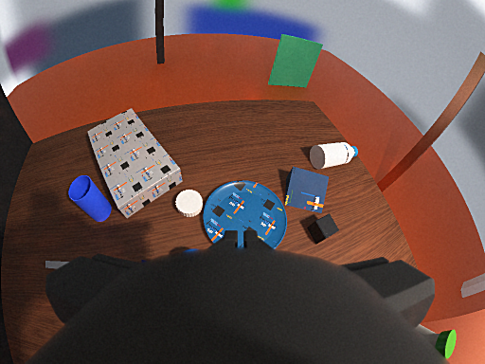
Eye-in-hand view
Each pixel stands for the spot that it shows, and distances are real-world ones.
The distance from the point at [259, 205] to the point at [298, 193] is 8cm.
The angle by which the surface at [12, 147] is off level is 90 deg.
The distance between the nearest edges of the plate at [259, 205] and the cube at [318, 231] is 4cm.
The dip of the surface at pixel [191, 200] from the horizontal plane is 0 deg.
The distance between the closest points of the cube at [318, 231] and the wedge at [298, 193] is 2cm.
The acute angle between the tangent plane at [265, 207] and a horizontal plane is 2 deg.
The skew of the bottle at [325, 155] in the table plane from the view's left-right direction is 19 deg.
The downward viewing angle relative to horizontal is 55 deg.
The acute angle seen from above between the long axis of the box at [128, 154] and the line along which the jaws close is 45 deg.
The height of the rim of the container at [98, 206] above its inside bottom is 7cm.
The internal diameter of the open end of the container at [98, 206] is 4cm.
